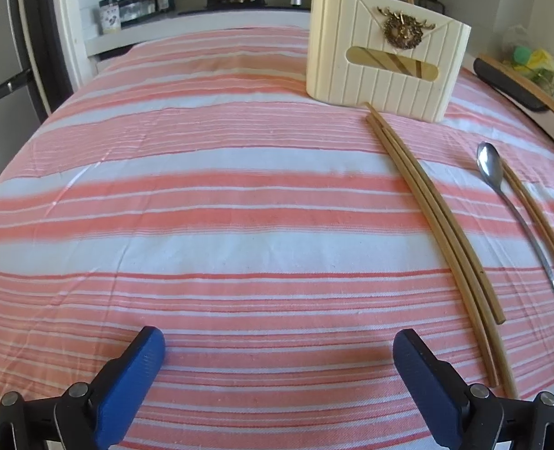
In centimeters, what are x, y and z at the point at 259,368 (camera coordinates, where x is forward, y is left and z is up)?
(10.2, 0.7, -5.7)

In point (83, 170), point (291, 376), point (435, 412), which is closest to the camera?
point (435, 412)

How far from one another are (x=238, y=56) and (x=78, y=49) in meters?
0.52

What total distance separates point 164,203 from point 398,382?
157mm

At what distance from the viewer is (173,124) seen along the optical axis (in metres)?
0.23

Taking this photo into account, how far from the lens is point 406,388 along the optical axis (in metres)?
0.09

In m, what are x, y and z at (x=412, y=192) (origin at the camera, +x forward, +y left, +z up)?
(0.179, -0.093, 0.024)

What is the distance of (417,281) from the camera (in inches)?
5.20

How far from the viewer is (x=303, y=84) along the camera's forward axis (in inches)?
11.90

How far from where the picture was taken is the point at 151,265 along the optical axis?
0.434 feet

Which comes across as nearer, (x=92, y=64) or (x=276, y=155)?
(x=276, y=155)

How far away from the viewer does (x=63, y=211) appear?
15.7 centimetres

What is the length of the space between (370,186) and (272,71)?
236mm

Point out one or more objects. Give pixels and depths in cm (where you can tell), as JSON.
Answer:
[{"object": "table", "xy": [188, 222], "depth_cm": 15.2}, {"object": "cream ribbed utensil holder", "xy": [387, 65], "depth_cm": 22.9}, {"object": "metal spoon", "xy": [521, 222]}]

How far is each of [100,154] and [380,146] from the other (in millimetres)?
236

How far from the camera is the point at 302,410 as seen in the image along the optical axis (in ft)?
0.30

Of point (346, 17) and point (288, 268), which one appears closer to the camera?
point (288, 268)

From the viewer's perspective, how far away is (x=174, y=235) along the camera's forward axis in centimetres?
14.6
